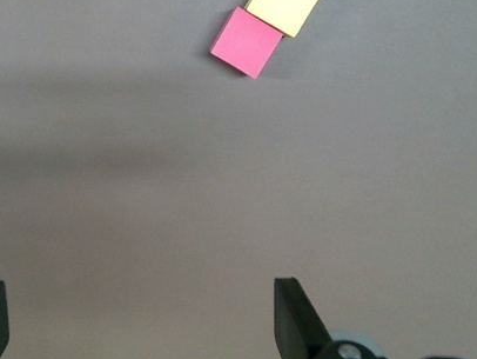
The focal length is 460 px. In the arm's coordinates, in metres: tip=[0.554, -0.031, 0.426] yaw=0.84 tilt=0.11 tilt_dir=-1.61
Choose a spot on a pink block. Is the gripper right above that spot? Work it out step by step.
Pink block: at (246, 41)
Going straight down, the gripper lands at: (190, 103)
Error right in the picture ≈ 0.065 m
Error up in the picture ≈ 0.079 m
Picture right, in the arm's axes = (cos(yaw), sin(yaw)) = (cos(0.84), sin(0.84)) = (0.667, 0.745)
Picture up, in the arm's axes = (-sin(yaw), cos(yaw)) = (-0.745, 0.667)
Move = error right × picture right + error up × picture up = 0.065 × (0.667, 0.745) + 0.079 × (-0.745, 0.667) = (-0.015, 0.101) m
Goal = tip + move = (0.554, -0.031) + (-0.015, 0.101) = (0.539, 0.070) m
Length of the move = √((-0.015)² + 0.101²) = 0.102 m
Lined up (within 0.02 m)? 0.102 ≥ 0.02, so no
